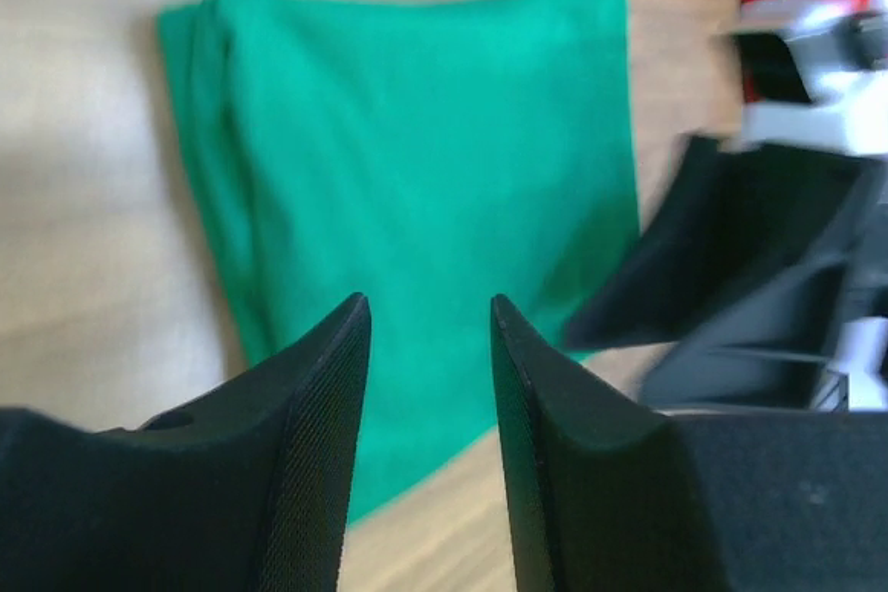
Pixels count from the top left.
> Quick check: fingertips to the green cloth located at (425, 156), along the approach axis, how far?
Roughly 10.0 centimetres ahead of the tips.
